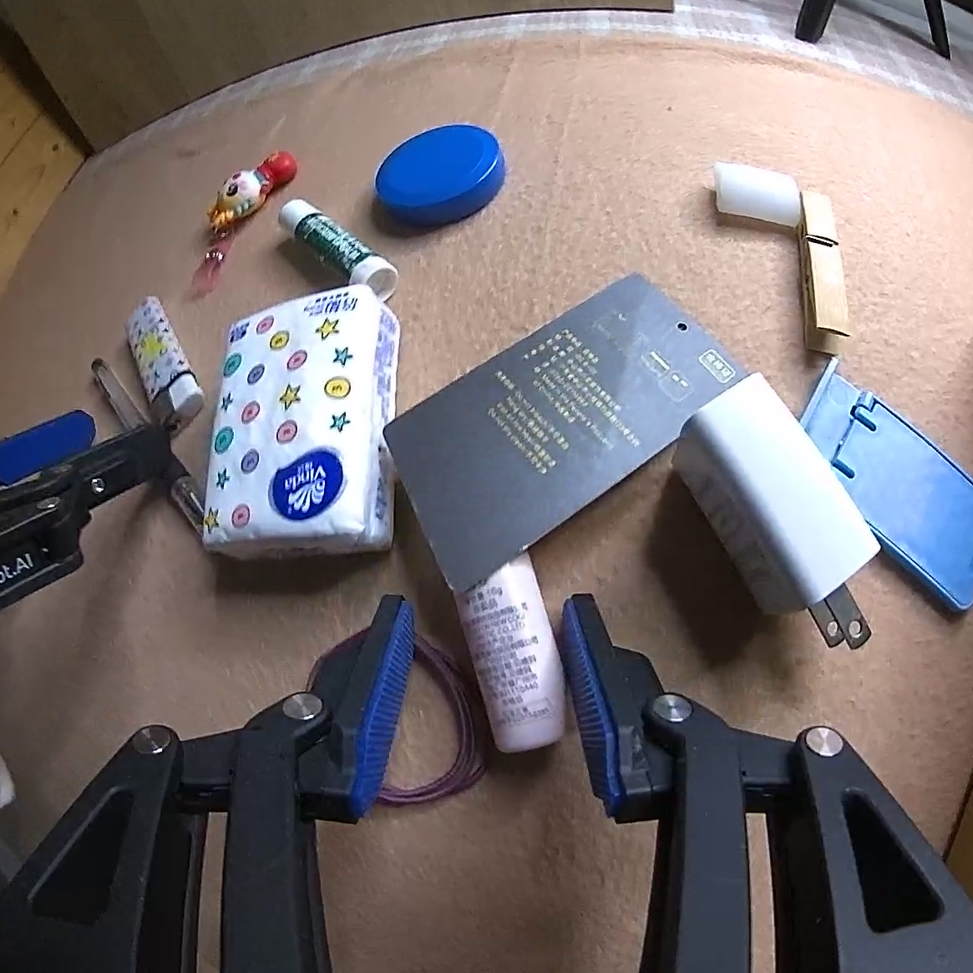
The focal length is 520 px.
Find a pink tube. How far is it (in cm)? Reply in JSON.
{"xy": [513, 666], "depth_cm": 10.8}
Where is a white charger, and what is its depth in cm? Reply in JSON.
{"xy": [776, 499], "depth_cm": 8.8}
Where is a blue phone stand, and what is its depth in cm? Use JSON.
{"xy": [901, 483], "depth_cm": 10.6}
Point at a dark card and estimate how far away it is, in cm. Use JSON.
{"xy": [559, 416], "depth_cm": 13.3}
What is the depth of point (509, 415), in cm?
13.4
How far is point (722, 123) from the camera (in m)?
0.156
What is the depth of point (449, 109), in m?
0.192
